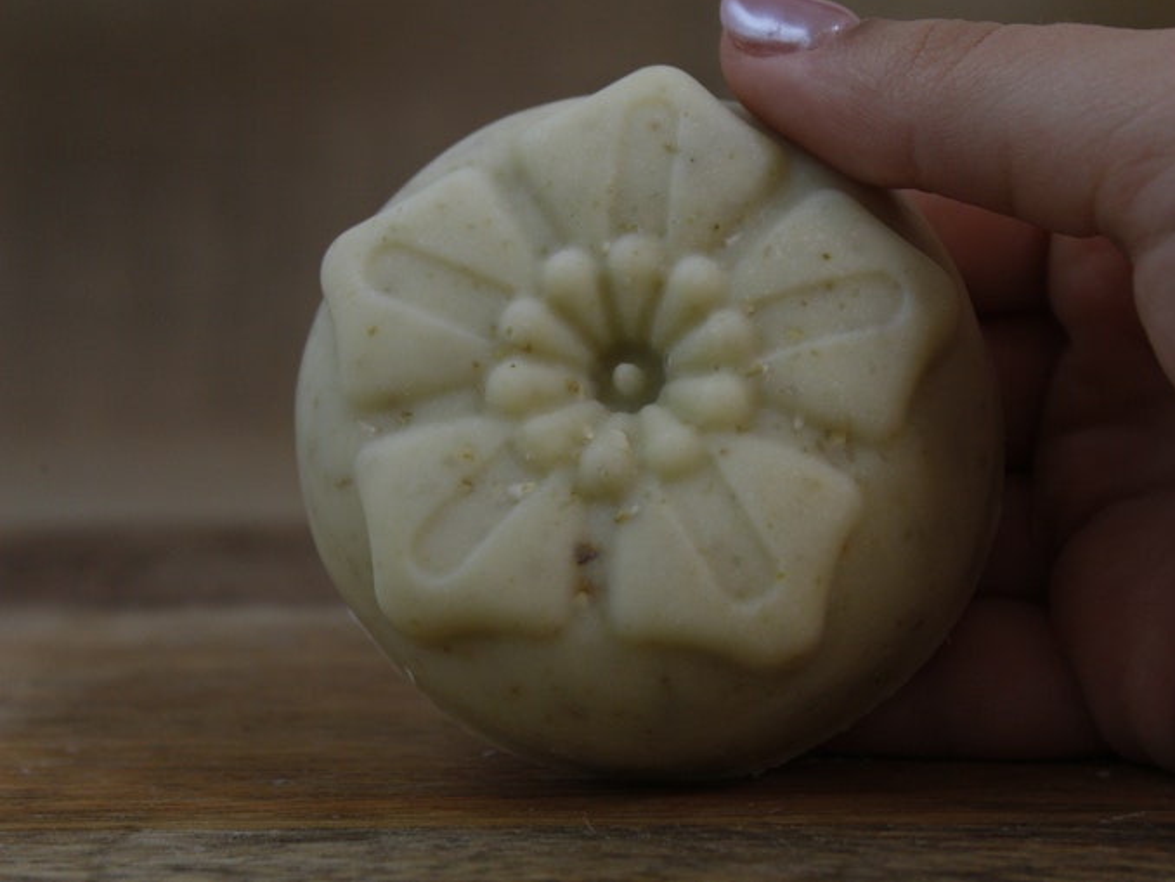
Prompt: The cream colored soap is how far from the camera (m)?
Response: 0.242 m

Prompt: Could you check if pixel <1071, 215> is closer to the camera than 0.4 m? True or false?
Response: true

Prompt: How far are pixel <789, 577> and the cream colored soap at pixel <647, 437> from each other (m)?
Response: 0.020 m

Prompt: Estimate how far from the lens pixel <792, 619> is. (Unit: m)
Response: 0.236 m

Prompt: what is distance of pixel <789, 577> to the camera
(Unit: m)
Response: 0.236 m

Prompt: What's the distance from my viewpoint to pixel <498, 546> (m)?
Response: 0.238 m

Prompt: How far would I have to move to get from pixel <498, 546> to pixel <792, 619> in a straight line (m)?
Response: 0.029 m

